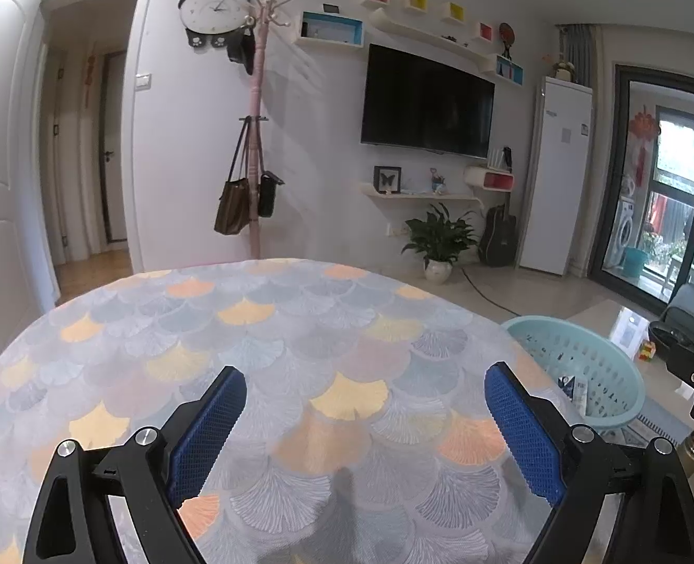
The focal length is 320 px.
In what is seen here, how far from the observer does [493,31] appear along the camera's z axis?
5.748 feet

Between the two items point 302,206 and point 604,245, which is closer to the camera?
point 302,206

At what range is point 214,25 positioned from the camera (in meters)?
1.157

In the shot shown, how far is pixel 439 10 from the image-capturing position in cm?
155.1

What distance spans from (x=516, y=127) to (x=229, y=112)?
7.298ft

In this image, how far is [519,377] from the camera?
23.6 centimetres

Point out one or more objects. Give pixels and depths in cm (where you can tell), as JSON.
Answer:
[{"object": "patterned tablecloth", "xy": [283, 354], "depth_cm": 26.3}, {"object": "basket", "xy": [623, 391], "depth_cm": 34.2}, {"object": "carton", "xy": [573, 388]}]

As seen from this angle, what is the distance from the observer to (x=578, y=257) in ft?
8.127

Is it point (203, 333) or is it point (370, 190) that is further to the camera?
point (370, 190)

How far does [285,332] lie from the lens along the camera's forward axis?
29.1 centimetres

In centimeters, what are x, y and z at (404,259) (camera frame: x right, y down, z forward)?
(40.6, -16.0, 226.2)

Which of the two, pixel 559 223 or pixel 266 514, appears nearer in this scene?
pixel 266 514

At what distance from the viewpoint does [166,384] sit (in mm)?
218

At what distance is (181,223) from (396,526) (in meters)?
1.769

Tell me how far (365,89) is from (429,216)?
953 mm

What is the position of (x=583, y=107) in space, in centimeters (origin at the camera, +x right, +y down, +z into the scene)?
(189.0, -142.5, 179.0)

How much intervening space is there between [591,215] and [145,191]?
11.226ft

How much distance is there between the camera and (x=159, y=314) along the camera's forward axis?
301 mm
